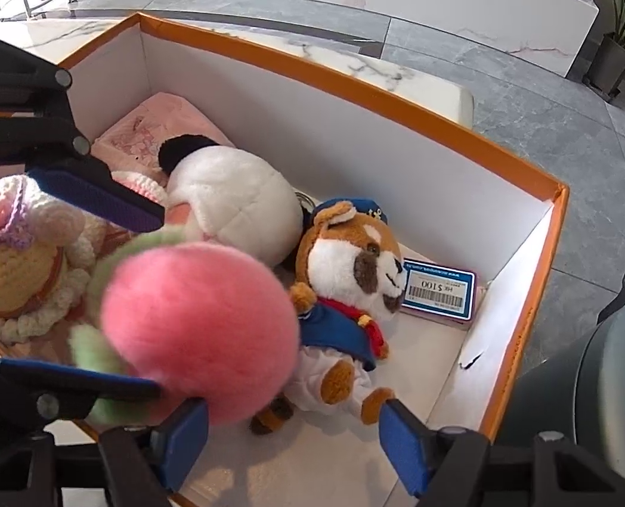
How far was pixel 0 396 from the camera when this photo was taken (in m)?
0.10

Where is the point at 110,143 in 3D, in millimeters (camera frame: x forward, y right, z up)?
(274, -134, 77)

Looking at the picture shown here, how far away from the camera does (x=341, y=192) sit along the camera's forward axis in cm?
29.3

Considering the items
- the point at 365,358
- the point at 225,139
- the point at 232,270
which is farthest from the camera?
the point at 225,139

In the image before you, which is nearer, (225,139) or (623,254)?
(225,139)

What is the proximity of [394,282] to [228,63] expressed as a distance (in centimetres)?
16.2

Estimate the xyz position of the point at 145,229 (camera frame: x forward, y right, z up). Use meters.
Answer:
(0.190, -0.074, 0.012)

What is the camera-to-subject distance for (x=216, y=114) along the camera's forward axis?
0.967 ft

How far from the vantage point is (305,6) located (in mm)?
1309

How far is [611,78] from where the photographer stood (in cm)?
120.8

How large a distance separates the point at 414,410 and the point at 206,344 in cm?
14.5

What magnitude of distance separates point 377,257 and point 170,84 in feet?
0.62

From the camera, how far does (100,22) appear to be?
0.46m

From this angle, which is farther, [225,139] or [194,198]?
[225,139]

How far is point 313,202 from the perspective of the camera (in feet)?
1.01

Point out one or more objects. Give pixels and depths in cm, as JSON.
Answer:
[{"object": "plush peach", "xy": [199, 333], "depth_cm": 15.6}, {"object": "dog plush", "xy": [351, 282], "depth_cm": 22.3}, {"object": "box", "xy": [345, 124], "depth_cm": 25.0}, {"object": "white plush", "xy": [238, 205], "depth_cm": 22.9}]

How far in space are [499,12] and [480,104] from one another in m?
0.40

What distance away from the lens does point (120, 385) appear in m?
0.14
